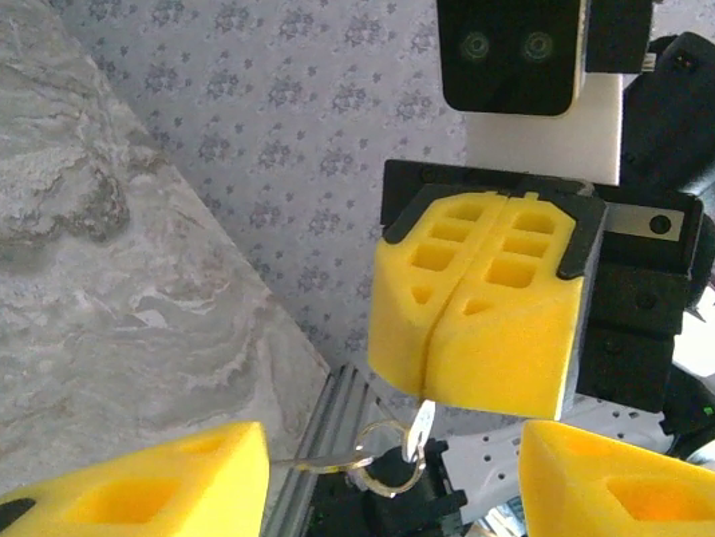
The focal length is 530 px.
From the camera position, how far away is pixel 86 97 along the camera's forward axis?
601 mm

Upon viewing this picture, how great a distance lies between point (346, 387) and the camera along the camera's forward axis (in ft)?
2.437

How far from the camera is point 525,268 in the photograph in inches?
4.67

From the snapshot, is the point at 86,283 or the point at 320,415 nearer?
the point at 86,283

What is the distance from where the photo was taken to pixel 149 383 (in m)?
0.446

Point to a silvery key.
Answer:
[417, 437]

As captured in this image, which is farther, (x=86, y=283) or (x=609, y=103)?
(x=86, y=283)

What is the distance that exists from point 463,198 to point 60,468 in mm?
328

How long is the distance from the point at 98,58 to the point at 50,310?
473 mm

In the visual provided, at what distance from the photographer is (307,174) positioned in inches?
28.80

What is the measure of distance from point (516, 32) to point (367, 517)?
44.3cm

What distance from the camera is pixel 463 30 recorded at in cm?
15.1

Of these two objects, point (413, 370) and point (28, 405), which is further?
point (28, 405)

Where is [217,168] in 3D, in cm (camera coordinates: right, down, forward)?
(-19.7, -14.2, 74.9)

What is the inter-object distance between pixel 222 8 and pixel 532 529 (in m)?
0.737

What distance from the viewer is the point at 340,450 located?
63.8cm

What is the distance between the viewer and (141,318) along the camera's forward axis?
1.578ft

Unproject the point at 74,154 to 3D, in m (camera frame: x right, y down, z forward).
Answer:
(-0.280, -0.113, 0.529)
